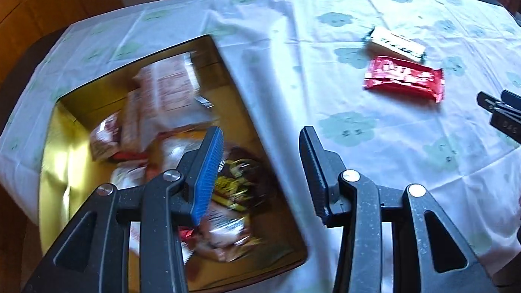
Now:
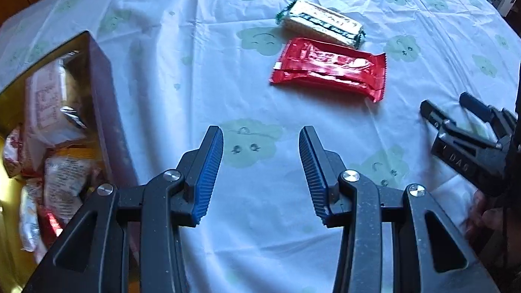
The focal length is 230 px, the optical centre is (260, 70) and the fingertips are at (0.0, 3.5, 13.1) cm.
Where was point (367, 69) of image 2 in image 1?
[431, 79]
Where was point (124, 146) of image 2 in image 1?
[258, 127]
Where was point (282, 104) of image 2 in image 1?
[374, 102]
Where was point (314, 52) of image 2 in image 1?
[393, 66]
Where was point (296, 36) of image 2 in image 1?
[377, 54]
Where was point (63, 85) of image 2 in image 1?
[193, 75]
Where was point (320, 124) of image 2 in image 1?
[401, 117]
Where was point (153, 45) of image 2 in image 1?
[267, 55]
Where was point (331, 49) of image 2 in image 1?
[405, 65]
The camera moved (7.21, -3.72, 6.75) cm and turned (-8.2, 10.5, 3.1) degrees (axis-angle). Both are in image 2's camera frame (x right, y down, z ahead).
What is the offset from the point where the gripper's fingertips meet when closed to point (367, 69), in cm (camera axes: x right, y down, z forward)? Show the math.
Match in image 1: (431, 79)
Lens distortion: large, but it has little effect on this depth
Without the rotation = (431, 79) rotated by (8.2, -10.5, -3.1) degrees = (373, 39)
Disparity in y = 39 - 69 = -30 px
Pixels from centre = 39 - 70 = -31 px
Depth = (focal length * move down - pixels from centre * move ahead) / disparity = (230 * (-3.72) - (-31) * 6.75) / (-30) = (-855.6 - (-209.25)) / (-30) = -646.35 / (-30) = 21.5 cm
Right of the camera ~ 10.8 cm
Down from the camera ~ 0.0 cm
From the fingertips = (right, down, depth) - fingertips = (10.8, 0.0, 21.5) - (0.0, 3.5, 13.1) = (10.8, -3.5, 8.4) cm
Between the fingers? no
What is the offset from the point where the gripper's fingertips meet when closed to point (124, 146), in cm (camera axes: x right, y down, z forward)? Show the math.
Match in image 1: (258, 127)
Lens distortion: too large to triangulate
Depth by eye ~ 17.2 cm
Right of the camera ~ -12.2 cm
Down from the camera ~ 6.8 cm
From the fingertips = (right, down, depth) - fingertips = (-12.2, 6.8, 17.2) - (0.0, 3.5, 13.1) = (-12.2, 3.3, 4.1) cm
Between the fingers? no
